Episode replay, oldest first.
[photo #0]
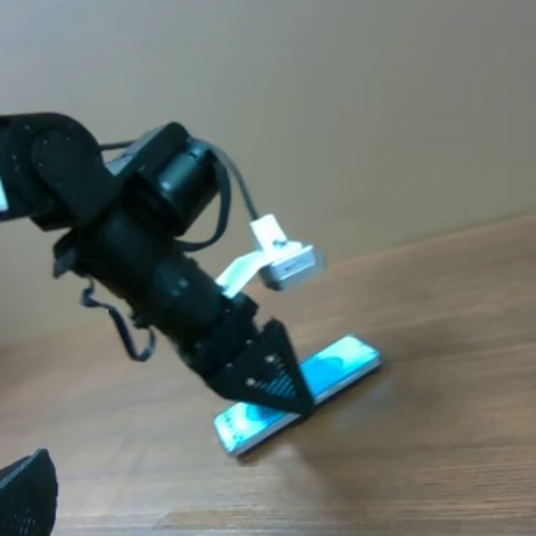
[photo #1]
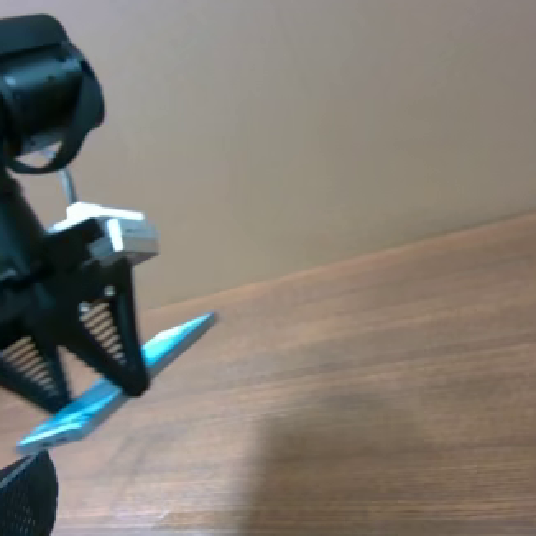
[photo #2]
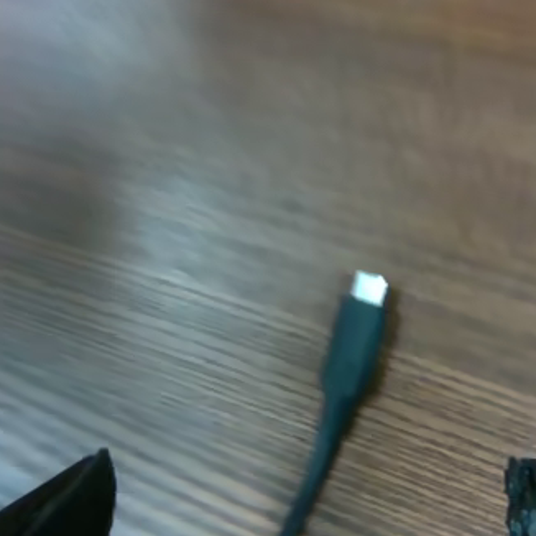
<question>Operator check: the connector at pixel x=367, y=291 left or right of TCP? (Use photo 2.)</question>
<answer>right</answer>
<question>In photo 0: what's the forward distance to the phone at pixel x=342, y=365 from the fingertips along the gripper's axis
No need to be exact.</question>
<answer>about 12 inches</answer>
